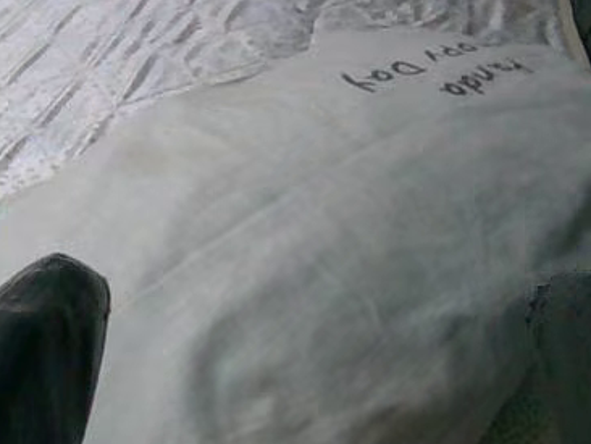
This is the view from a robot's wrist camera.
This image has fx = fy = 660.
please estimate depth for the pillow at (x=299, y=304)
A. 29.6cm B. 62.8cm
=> A
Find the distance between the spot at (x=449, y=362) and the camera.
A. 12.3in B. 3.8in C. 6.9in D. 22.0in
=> A
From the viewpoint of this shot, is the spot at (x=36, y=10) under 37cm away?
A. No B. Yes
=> A
